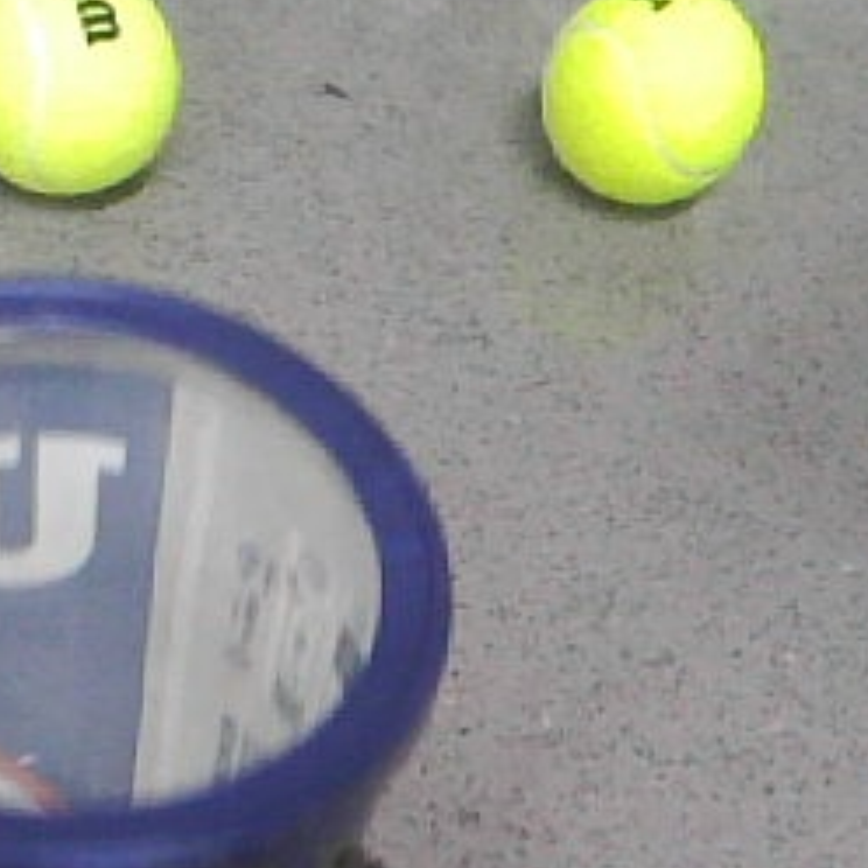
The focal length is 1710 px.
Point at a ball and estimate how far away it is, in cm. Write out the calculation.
Position in the image: (652, 96)
Edge pixels: (544, 91), (764, 91)
Size in pixels = 764 - 544 = 220 px
Real size ≈ 6.5 cm
Distance from the camera = focal length * real size / size in pixels = 1710 * 6.5 / 220 = 50.5 cm
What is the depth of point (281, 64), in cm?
56.4
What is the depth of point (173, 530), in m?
0.219
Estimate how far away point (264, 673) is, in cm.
22.6
